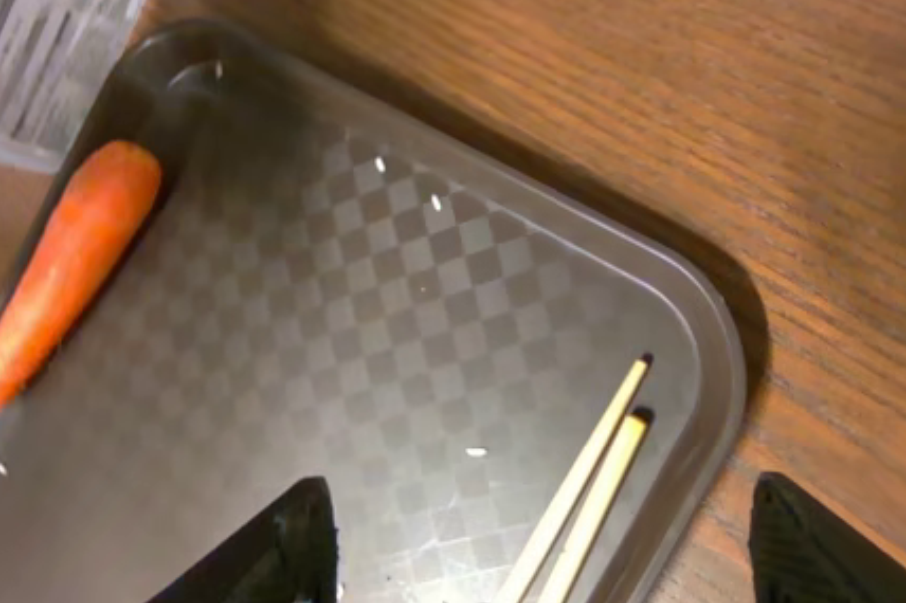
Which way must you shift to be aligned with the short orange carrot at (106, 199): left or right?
Left.

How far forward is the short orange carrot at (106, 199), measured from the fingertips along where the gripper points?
7.8 inches.

